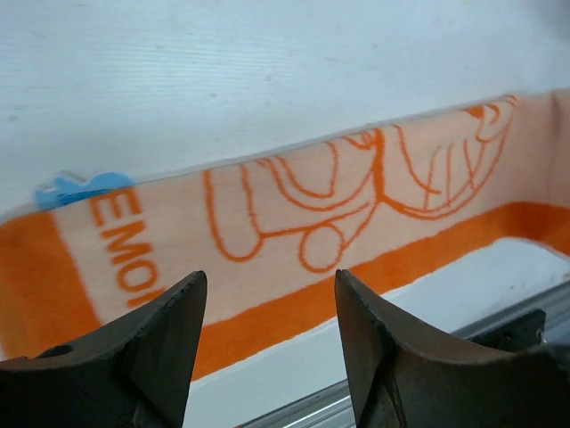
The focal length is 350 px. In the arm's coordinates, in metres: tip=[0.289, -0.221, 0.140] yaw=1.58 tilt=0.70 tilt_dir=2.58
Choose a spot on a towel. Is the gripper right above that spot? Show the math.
Towel: at (388, 202)
Where the gripper would land: (210, 211)
Error right in the picture ≈ 0.170 m
Error up in the picture ≈ -0.012 m (measured in the arm's xy plane; from this camera angle, the point appears above the landing spot)
Picture right, in the arm's axes = (cos(yaw), sin(yaw)) = (cos(1.58), sin(1.58)) = (-0.009, 1.000)
Picture up, in the arm's axes = (-sin(yaw), cos(yaw)) = (-1.000, -0.009)
Move = error right × picture right + error up × picture up = 0.170 × (-0.009, 1.000) + (-0.012) × (-1.000, -0.009) = (0.010, 0.170) m
Goal = tip + move = (0.289, -0.221) + (0.010, 0.170) = (0.299, -0.051) m
Distance to move = √(0.010² + 0.170²) = 0.170 m
Lined up (within 0.02 m)? 0.170 ≥ 0.02, so no
